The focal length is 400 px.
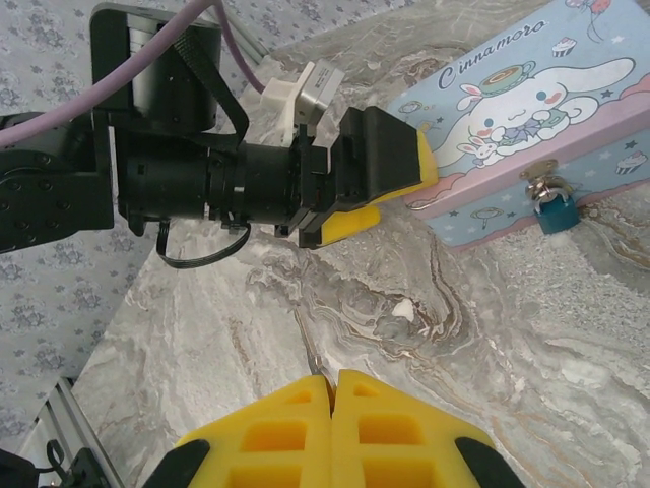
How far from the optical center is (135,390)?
1.724 ft

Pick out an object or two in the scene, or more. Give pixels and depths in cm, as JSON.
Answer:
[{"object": "marble table", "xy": [489, 337], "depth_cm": 28.1}, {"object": "padlock", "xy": [557, 211], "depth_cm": 26.7}, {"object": "light-blue tin", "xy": [527, 97], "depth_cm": 26.2}]

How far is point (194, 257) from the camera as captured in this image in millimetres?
593

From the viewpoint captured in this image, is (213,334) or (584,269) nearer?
(584,269)

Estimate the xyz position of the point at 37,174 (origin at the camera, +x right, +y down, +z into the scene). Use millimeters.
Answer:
(-152, -37, 206)

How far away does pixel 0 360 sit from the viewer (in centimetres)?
63.0

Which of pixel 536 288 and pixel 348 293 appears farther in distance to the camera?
pixel 348 293

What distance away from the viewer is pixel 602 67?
23.8cm

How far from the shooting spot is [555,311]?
0.861 feet

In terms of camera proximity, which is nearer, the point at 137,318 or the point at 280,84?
the point at 280,84

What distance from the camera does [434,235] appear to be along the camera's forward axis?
0.349m

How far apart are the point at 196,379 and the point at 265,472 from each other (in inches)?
17.32

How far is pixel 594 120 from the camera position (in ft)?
0.741

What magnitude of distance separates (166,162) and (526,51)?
0.851 feet

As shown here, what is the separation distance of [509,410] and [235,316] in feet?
1.025

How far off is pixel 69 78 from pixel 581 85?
0.717 metres

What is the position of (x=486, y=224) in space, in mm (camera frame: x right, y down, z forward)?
(119, -15, 294)

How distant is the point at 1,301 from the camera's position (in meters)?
0.617
